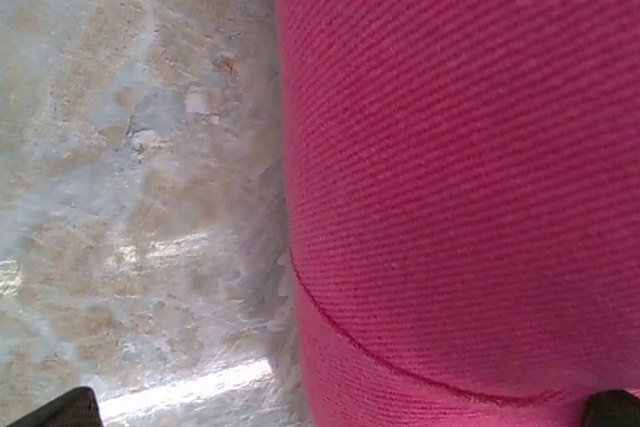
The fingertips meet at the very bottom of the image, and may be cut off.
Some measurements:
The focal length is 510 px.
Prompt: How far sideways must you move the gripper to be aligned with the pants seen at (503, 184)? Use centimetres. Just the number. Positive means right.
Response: +2.3

